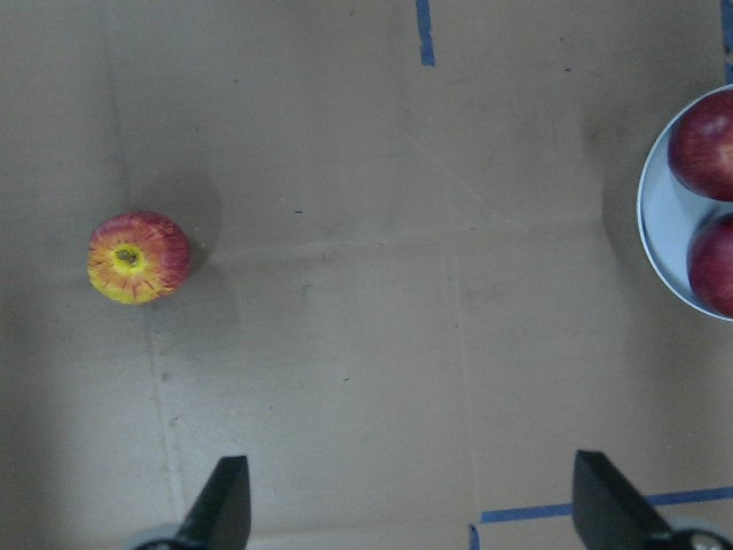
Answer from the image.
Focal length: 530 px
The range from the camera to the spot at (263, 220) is 426 mm.
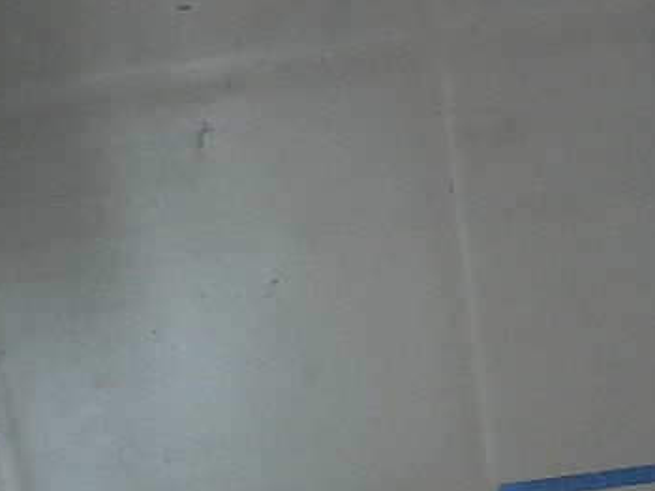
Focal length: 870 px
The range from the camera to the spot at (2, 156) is 443 mm.
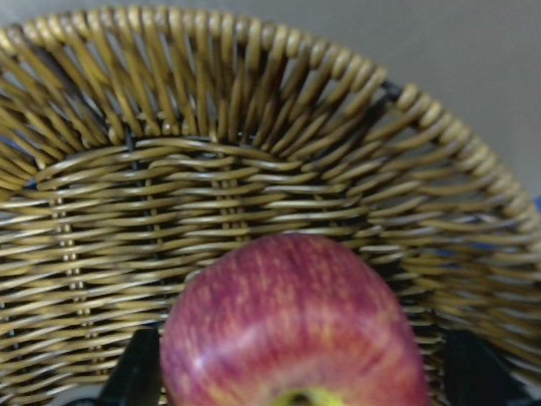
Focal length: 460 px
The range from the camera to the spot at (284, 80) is 125 mm.
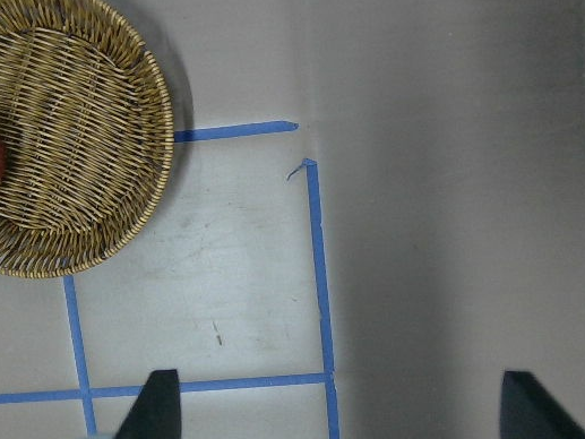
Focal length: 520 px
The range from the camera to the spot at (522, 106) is 451 mm.
